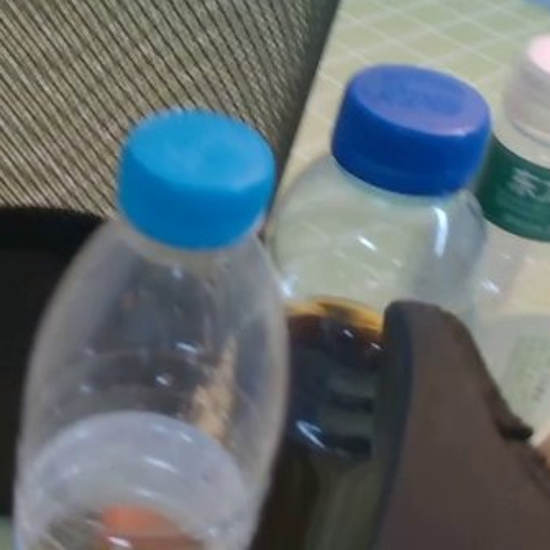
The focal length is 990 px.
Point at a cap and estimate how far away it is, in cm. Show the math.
Position in the image: (412, 127)
Edge pixels: (340, 112), (485, 149)
Apparent size = √((485 − 340)² + (149 − 112)²) = 150 px
Actual size ≈ 3.9 cm
Depth = focal length × actual size ÷ apparent size = 990 × 3.9 ÷ 150 = 25.7 cm
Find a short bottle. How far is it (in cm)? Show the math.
Position in the image: (158, 386)
Edge pixels: (41, 325), (284, 342)
Apparent size = √((284 − 41)² + (342 − 325)²) = 244 px
Actual size ≈ 5.6 cm
Depth = focal length × actual size ÷ apparent size = 990 × 5.6 ÷ 244 = 22.7 cm
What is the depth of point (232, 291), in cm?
21.3
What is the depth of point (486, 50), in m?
0.796
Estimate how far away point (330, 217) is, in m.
0.281
